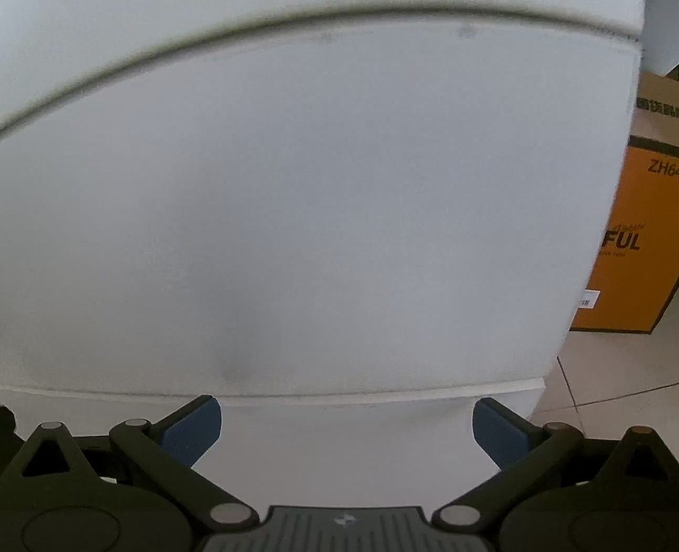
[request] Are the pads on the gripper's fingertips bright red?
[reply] No, they're dark blue.
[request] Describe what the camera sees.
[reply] A large, plain pale surface with a dark curved seam near the top fills most of the view. On the right there is a printed carton standing on a light floor. The dark gripper's two fingers reach in from the bottom edge.
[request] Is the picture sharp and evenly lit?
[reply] The picture is a little soft and grainy, with dull, uneven light across the pale surface.
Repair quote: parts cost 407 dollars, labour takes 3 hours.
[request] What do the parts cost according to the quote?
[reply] The parts cost 407 dollars.
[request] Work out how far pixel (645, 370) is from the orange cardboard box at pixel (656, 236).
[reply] 8.0 inches
